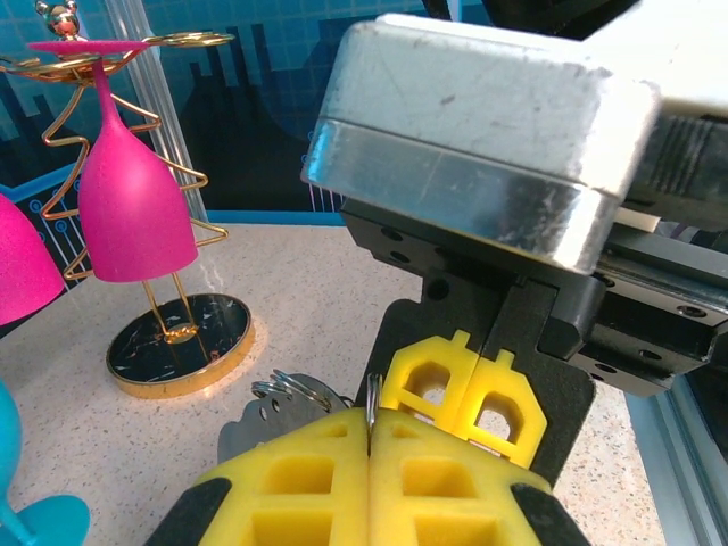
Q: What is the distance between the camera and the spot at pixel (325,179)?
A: It's about 6.3 cm away.
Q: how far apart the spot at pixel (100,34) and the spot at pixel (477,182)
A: 81.4 cm
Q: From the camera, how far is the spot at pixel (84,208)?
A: 32.4 cm from the camera.
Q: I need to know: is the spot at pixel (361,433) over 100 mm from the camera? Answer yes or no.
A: No
